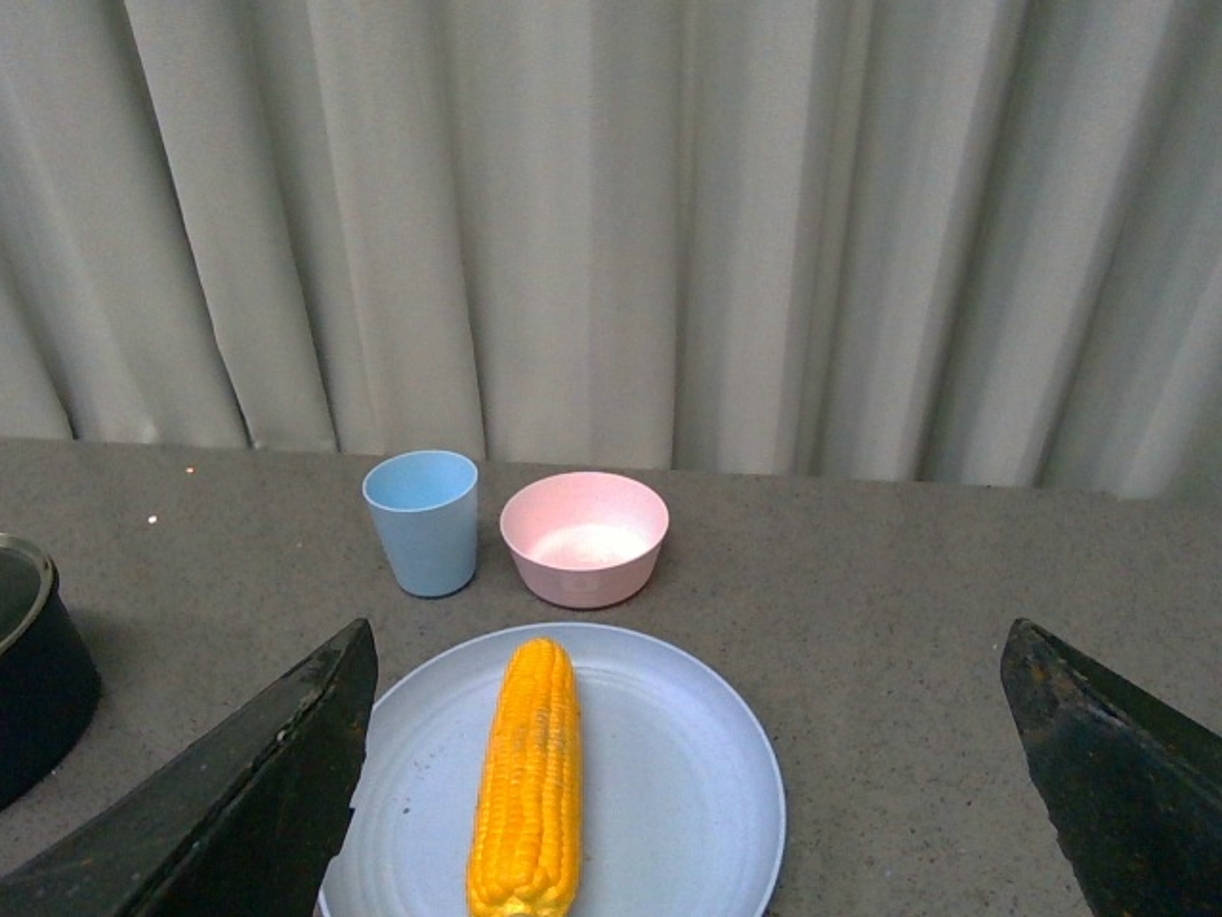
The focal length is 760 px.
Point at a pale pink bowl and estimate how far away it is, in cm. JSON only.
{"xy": [583, 533], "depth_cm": 58.8}
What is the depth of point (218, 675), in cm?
47.7
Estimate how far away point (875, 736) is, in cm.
42.9
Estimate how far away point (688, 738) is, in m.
0.417
